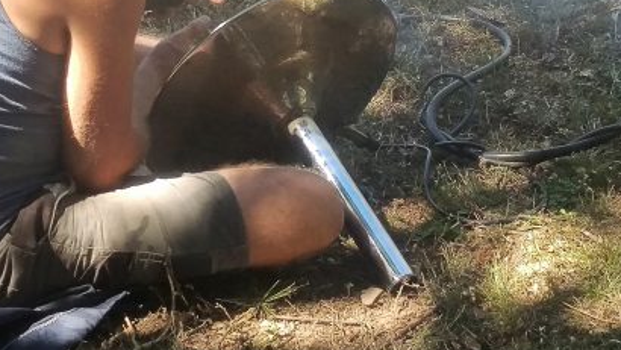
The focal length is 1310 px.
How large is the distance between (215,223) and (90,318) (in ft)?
1.17

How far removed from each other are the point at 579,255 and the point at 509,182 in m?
0.40

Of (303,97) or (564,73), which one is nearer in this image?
(303,97)

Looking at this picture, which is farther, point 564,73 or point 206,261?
point 564,73

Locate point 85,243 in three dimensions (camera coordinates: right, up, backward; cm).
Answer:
(-51, -15, -299)

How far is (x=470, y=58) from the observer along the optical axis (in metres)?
4.32

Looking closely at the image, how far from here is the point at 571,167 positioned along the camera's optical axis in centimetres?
365

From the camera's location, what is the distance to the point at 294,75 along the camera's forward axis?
3283mm

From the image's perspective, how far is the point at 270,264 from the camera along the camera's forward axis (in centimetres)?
319

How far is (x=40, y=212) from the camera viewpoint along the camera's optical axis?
297 centimetres

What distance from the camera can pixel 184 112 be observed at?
324cm

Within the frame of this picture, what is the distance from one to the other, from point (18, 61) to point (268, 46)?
0.65 meters

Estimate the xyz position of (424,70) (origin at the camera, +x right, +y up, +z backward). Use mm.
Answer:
(375, 342, -4268)

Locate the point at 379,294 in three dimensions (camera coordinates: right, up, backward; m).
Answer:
(0.17, -0.29, -3.24)

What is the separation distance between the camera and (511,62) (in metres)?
4.26

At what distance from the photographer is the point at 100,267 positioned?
3018 mm

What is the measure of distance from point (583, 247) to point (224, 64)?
1024mm

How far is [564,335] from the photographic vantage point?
3032 mm

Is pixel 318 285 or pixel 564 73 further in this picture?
pixel 564 73

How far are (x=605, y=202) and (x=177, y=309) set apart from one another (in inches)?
46.4

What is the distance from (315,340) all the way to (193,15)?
189cm
